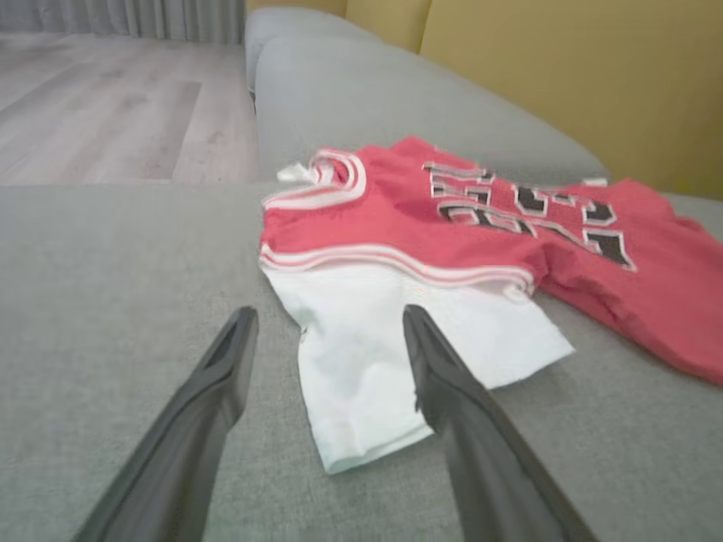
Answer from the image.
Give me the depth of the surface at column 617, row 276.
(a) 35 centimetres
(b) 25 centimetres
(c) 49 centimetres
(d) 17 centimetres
(b) 25 centimetres

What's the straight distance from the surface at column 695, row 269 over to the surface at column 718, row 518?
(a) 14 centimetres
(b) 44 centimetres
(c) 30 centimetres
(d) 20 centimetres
(d) 20 centimetres

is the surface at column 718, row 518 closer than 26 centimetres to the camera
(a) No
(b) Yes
(b) Yes

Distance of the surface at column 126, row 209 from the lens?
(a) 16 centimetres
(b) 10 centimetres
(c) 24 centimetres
(c) 24 centimetres

